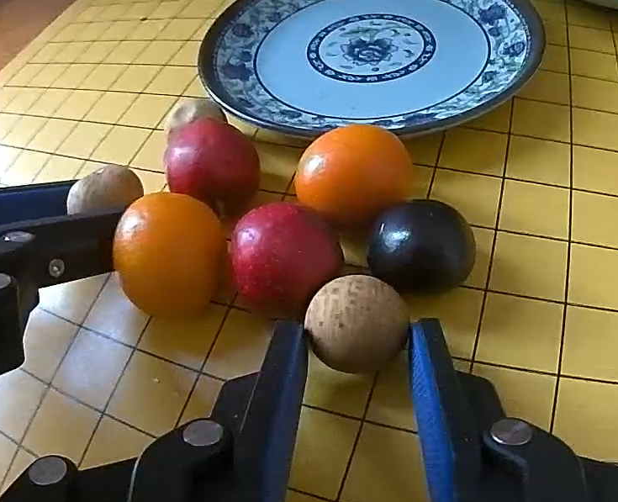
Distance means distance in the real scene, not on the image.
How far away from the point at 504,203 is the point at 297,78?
0.334 ft

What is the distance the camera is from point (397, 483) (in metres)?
0.116

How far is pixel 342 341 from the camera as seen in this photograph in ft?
0.385

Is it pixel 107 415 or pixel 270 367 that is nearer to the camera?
pixel 270 367

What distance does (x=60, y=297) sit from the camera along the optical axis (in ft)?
0.548

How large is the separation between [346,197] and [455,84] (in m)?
0.083

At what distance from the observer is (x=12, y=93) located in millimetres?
261

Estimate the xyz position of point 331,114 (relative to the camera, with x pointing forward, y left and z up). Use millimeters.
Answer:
(189, -8, 51)

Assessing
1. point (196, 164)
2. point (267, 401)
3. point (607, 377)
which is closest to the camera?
point (267, 401)

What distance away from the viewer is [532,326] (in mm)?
133

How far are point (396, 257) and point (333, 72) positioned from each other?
0.355 ft

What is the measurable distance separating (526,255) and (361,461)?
0.254 feet

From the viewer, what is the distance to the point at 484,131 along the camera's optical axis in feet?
0.587

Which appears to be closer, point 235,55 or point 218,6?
point 235,55

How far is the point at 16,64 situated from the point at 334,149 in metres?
0.262

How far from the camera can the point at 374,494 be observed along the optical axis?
0.380 feet

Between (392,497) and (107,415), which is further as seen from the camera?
(107,415)

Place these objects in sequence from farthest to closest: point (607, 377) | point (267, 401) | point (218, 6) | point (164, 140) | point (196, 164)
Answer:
point (218, 6) → point (164, 140) → point (196, 164) → point (607, 377) → point (267, 401)

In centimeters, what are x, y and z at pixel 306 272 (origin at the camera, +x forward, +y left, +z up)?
(13.0, 0.1, -0.5)

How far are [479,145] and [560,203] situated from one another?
3.7 cm

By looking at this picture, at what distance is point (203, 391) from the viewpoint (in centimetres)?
14.0

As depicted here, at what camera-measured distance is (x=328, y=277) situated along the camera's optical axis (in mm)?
133

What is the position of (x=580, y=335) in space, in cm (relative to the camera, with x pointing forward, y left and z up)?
(12.8, -7.4, -2.5)
